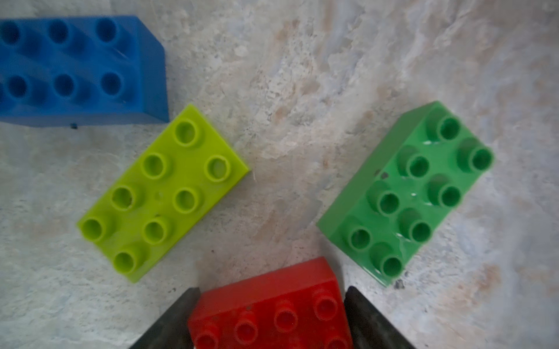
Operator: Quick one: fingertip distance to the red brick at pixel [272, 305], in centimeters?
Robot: 2.3 centimeters
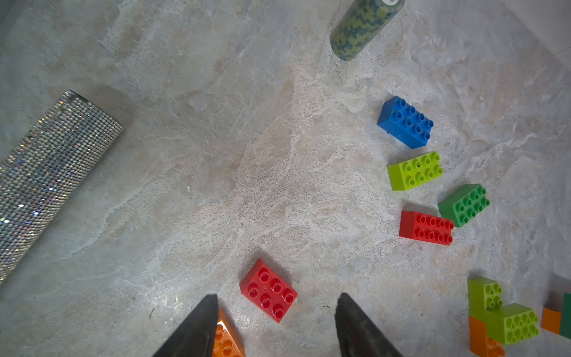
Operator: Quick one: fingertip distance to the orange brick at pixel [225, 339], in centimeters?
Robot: 11.7 centimeters
